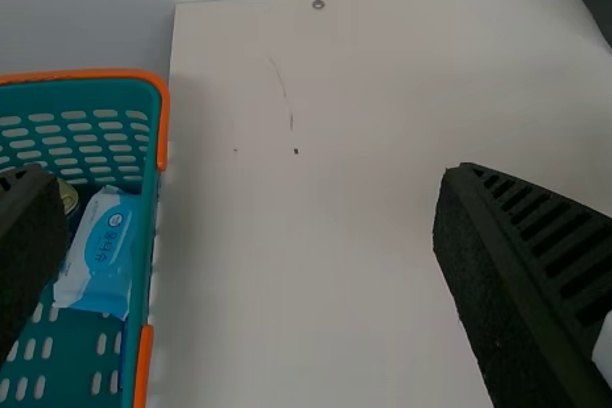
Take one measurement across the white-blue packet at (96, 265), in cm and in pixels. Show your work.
Real size ≈ 13.6 cm
Edge pixels: (88, 311), (111, 186)
Size in the image = √((111 − 88)² + (311 − 186)²) = 127 px
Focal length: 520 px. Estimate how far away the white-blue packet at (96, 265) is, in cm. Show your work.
Depth = focal length × real size ÷ size in the image = 520 × 13.6 ÷ 127 = 55.7 cm
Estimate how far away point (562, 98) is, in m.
0.520
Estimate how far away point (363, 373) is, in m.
0.378
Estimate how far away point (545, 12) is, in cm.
59.0
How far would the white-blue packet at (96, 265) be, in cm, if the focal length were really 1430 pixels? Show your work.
Depth = focal length × real size ÷ size in the image = 1430 × 13.6 ÷ 127 = 153.1 cm
